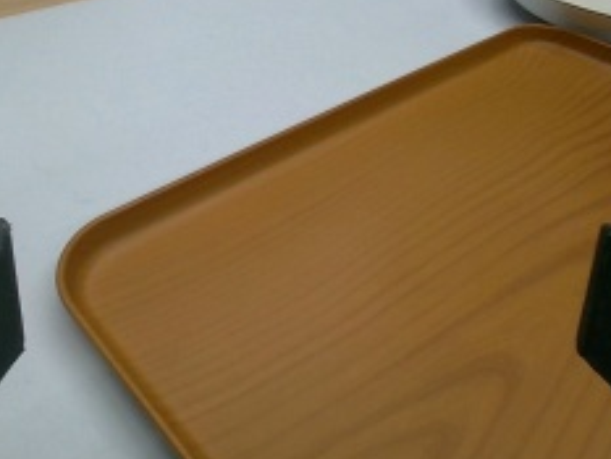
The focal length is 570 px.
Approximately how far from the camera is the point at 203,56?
14.12 inches

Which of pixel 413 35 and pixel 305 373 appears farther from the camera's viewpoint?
pixel 413 35

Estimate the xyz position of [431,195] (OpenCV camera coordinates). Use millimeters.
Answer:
(58, -16, 276)

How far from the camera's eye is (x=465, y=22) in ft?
1.452

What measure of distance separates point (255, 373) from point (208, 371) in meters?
0.016

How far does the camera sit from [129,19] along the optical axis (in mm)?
388

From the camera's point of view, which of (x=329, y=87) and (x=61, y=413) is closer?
(x=61, y=413)

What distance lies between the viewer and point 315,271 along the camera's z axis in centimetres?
23.2

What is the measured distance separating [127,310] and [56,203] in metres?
0.073

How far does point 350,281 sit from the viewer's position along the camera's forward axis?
0.754 feet

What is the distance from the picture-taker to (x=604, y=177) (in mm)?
303

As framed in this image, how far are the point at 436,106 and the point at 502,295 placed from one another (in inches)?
5.52

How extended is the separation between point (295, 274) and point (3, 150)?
16.0cm

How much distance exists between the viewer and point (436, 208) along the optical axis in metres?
0.270

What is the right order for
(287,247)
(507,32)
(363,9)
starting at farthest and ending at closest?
(363,9) → (507,32) → (287,247)

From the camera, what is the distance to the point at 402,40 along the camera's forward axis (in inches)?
15.96

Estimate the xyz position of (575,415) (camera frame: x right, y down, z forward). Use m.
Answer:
(0.088, 0.061, 0.199)
